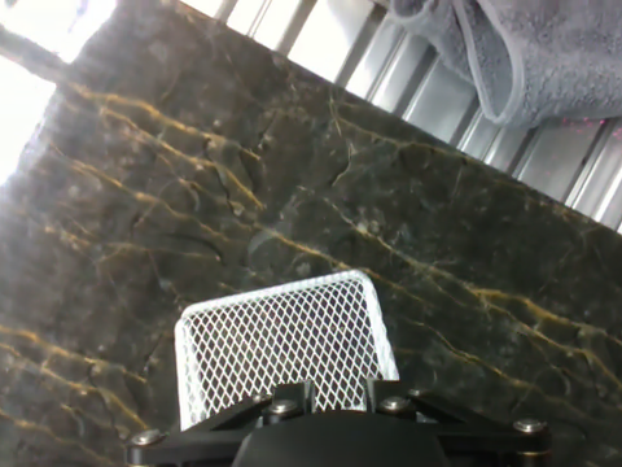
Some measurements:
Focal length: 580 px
Pixel (500,226) appears at a camera distance of 35.7 centimeters.
Pixel (134,219) appears at a camera distance of 35.0 centimeters.
Pixel (64,226) appears at a camera distance of 34.9 centimeters.
Pixel (414,149) appears at a camera distance of 35.3 centimeters.
Pixel (437,155) appears at a camera distance of 35.4 centimeters.
Pixel (483,88) appears at a camera distance of 32.0 centimeters.
